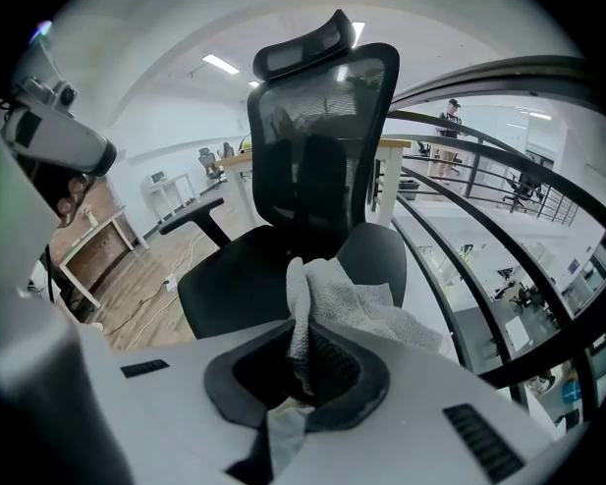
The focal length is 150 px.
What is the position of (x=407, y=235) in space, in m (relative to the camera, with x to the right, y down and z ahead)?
(0.585, -0.046, 0.734)

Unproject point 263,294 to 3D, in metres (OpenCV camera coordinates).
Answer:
(-0.102, 0.133, 0.363)

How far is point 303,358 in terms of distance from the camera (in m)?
0.08

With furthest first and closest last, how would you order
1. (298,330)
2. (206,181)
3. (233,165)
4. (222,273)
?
(206,181) > (233,165) > (222,273) > (298,330)

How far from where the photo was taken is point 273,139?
42.2 centimetres

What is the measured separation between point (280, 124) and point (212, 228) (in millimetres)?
425

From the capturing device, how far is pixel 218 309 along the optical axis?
13.21 inches

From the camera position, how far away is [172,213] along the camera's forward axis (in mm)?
2298

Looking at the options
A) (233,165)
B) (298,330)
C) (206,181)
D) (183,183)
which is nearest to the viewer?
(298,330)

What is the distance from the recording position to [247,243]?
53.8 centimetres

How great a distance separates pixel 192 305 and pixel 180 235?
2.07m

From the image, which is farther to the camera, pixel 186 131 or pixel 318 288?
pixel 186 131

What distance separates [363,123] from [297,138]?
0.619ft

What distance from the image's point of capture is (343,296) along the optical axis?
0.395ft

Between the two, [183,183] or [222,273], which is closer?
[222,273]

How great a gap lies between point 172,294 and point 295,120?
142.3 centimetres

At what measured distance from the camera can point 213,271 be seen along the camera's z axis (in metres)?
0.43

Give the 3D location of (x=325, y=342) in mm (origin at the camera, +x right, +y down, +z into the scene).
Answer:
(13, 57, 74)

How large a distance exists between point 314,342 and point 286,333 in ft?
0.06

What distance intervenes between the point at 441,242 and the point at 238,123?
21.833ft

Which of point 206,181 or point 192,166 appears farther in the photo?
point 206,181

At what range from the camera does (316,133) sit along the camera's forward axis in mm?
335

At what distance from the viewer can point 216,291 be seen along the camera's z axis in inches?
14.90
